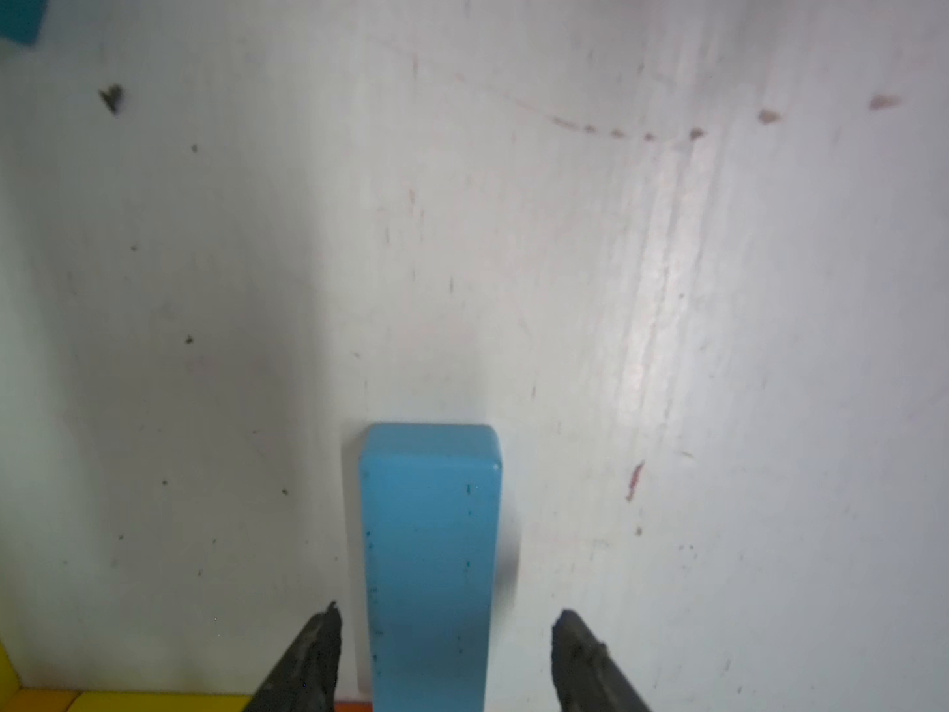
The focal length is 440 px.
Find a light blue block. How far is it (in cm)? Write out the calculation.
Position in the image: (430, 590)
Opposite edges: (364, 585), (493, 594)
Span in pixels = √((493 - 364)² + (594 - 585)²) = 129 px
Physical span ≈ 2.9 cm
Distance from the camera = focal length × physical span / span in pixels = 440 × 2.9 / 129 = 9.9 cm
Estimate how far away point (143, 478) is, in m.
0.107
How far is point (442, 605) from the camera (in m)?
0.100
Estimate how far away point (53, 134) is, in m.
0.080
